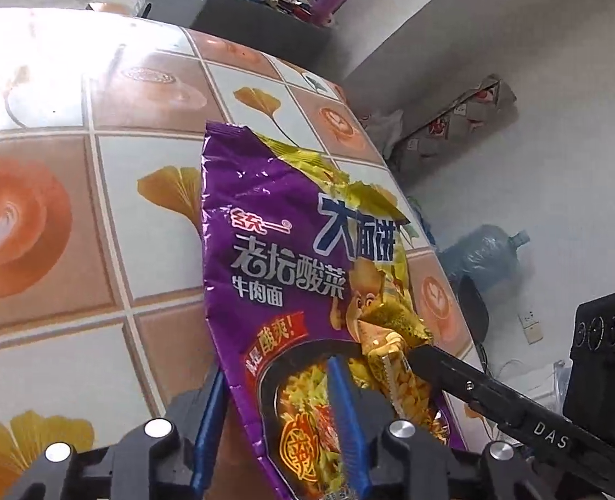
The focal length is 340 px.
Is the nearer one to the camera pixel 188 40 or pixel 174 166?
pixel 174 166

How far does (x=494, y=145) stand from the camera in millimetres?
1382

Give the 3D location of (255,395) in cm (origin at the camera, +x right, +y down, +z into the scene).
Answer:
(-1.8, 5.2, 11.2)

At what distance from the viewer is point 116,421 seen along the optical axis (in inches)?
3.61

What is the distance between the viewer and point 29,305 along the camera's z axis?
89 millimetres

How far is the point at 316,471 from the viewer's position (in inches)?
4.16

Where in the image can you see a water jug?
(483, 250)

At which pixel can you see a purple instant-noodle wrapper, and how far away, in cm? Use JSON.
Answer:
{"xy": [274, 256], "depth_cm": 14.6}

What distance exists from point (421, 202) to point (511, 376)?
1020 mm

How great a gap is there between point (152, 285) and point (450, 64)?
1656 mm

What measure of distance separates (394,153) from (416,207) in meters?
0.298

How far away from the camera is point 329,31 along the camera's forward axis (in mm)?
1051

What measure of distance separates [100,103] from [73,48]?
0.230ft

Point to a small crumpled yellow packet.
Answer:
(390, 332)

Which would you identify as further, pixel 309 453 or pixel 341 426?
pixel 309 453

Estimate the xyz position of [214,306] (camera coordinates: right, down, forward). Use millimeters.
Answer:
(-33, 20, 117)

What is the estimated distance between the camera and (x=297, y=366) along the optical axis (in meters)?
0.130

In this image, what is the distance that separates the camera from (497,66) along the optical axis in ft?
4.193

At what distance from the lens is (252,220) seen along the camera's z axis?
145 mm

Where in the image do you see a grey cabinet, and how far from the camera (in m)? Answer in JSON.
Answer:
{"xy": [252, 8], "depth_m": 0.748}

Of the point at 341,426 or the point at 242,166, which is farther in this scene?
the point at 242,166
